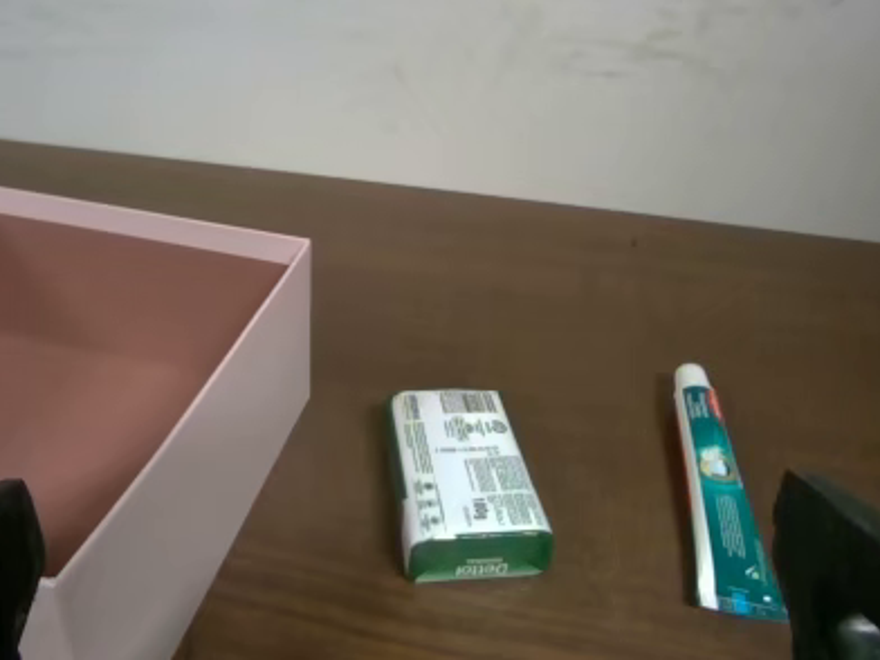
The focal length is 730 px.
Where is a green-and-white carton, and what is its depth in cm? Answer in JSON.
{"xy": [477, 535], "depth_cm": 27.4}
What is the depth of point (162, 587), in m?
0.239
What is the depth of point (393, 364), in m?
0.411
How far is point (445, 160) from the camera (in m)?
0.625
